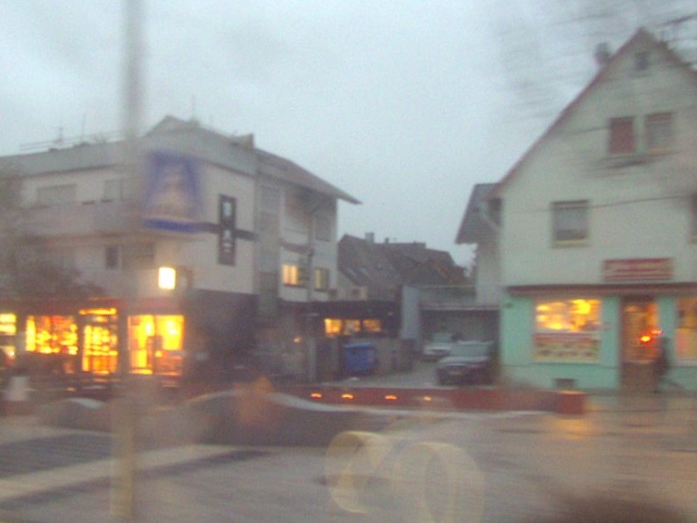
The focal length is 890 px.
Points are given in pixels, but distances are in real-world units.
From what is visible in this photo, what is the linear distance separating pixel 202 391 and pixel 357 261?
5334cm

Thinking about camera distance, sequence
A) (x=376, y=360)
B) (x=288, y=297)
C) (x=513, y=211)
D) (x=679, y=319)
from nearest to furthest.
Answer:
(x=679, y=319) → (x=513, y=211) → (x=376, y=360) → (x=288, y=297)

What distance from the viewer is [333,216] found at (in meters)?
52.5

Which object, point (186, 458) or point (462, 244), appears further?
point (462, 244)

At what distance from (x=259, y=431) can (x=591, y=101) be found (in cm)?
694

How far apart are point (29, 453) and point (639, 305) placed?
23.0m

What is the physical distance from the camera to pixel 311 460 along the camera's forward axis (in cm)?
1102

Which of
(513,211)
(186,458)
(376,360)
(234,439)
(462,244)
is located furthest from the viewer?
(462,244)

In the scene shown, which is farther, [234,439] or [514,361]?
[514,361]

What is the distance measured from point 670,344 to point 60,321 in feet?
58.1

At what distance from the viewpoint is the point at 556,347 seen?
2977cm

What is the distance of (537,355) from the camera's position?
2995 cm

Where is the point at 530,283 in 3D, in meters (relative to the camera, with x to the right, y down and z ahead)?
(5.80, 0.74, 30.05)

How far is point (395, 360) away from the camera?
133 ft

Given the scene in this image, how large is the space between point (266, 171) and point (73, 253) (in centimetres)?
3271

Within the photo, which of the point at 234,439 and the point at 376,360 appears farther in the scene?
the point at 376,360

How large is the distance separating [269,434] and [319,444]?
674 millimetres

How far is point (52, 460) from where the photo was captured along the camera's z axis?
10.8 m

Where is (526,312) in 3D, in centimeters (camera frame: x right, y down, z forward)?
(566, 166, 3003)

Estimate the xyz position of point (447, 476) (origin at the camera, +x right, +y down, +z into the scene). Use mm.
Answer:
(1044, 2246, 9657)

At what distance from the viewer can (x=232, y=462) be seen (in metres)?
11.6

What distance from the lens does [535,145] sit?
30.0 meters

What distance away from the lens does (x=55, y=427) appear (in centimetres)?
1447
